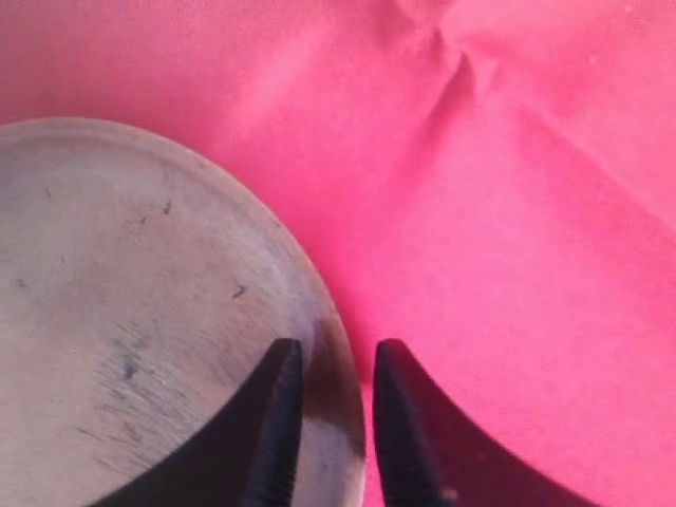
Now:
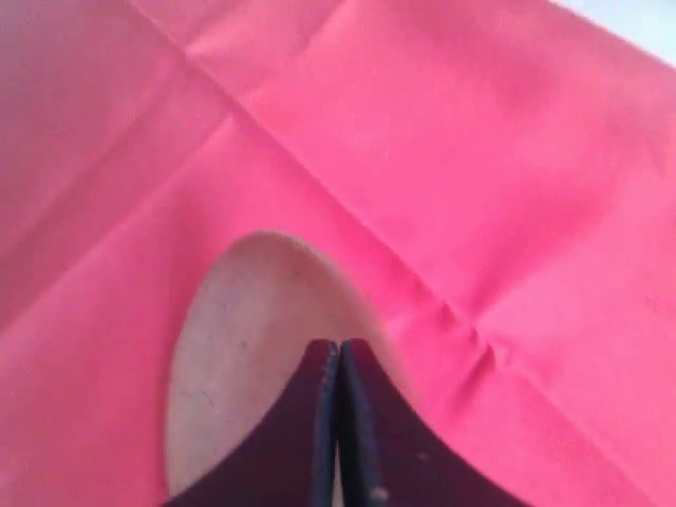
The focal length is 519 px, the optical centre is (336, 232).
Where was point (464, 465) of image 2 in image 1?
on the gripper
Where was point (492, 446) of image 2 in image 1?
[467, 228]
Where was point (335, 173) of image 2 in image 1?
out of view
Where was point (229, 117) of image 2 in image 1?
out of view
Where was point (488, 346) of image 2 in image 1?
[463, 60]
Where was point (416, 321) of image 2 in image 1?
[334, 30]
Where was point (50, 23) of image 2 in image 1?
out of view
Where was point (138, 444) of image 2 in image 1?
out of view
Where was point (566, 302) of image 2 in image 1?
out of view
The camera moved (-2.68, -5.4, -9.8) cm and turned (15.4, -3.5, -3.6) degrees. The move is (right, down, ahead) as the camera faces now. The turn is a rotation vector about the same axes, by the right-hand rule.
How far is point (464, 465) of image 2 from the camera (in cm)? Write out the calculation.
Match in image 1: it moves with the camera, so can't triangulate
Depth by eye ≈ 7.1 cm
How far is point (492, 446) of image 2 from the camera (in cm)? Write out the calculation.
Match in image 1: (467, 228)
Lens distortion: small
Without the rotation = (467, 228) rotated by (-15.4, 3.5, 3.6) degrees = (503, 382)
Shift in y = 382 − 446 = -64 px
Pixels from centre = 382 − 232 = 150 px
Depth = (focal length × move down − pixels from centre × move ahead) / shift = (519 × (-5.4) − 150 × (-9.8)) / (-64) = (-2802.6 − (-1470)) / (-64) = -1332.6 / (-64) = 20.8 cm
